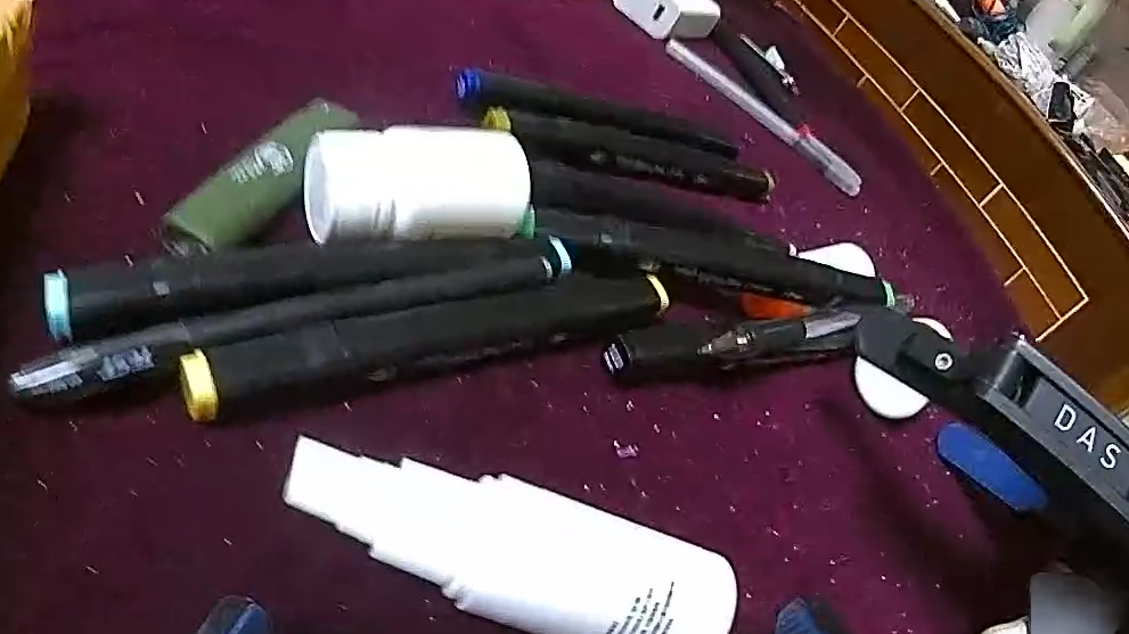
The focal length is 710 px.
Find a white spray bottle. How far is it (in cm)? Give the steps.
Position in the image: (513, 563)
Opposite edges: (486, 618), (531, 483)
Apparent size = sqrt((531 - 486)**2 + (618 - 483)**2) = 142 px
Actual size ~ 3.2 cm
Distance from the camera = focal length * actual size / apparent size = 710 * 3.2 / 142 = 16.0 cm
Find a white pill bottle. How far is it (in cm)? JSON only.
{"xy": [422, 188], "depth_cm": 17.8}
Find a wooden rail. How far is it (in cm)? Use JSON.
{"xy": [991, 142], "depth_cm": 80.8}
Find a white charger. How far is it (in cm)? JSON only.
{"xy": [667, 5], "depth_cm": 37.1}
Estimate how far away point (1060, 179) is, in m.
0.729
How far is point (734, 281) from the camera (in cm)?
23.5
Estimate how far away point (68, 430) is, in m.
0.132
